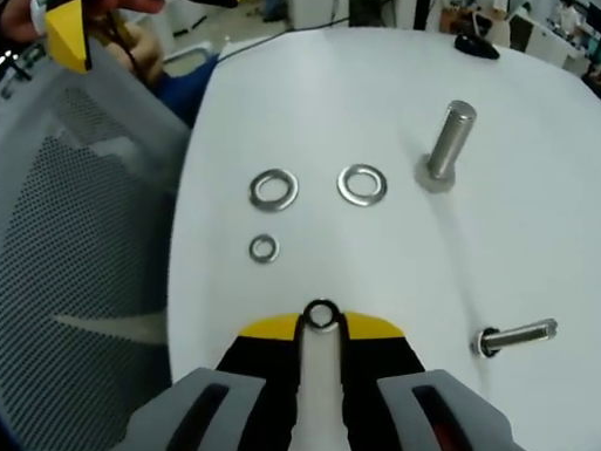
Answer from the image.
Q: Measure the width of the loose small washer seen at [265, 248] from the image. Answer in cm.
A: 2.0 cm
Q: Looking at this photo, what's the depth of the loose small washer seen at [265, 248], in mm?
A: 153 mm
